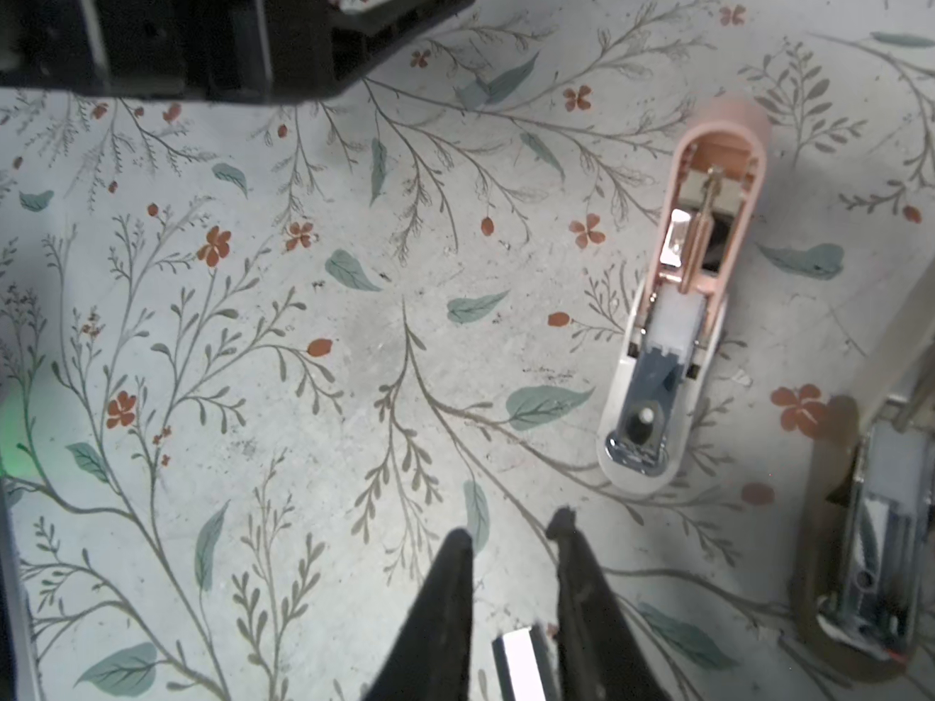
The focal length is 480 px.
### The stapler at x=670, y=311 fixed: must the gripper move left to align with it? Reply YES or NO.
NO

### Horizontally in the photo, is the path from the bright staple strip at x=523, y=673 to the stapler at x=670, y=311 to the right or to the left?
right

### With respect to the picture, does the stapler at x=670, y=311 head down or up to reach the bright staple strip at x=523, y=673?
down

